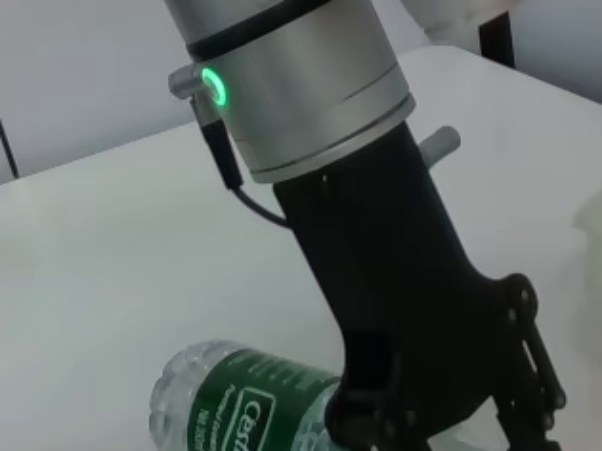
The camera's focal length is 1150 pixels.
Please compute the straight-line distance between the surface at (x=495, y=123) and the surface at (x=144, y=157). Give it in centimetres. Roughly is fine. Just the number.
26

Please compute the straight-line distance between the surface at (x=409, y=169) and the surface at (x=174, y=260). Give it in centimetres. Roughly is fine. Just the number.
37

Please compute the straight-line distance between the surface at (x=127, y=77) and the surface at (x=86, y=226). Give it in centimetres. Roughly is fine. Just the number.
17

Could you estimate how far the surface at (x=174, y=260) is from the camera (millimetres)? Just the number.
692

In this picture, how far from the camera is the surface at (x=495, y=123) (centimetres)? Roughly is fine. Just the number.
79

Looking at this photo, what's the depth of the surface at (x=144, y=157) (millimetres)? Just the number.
854

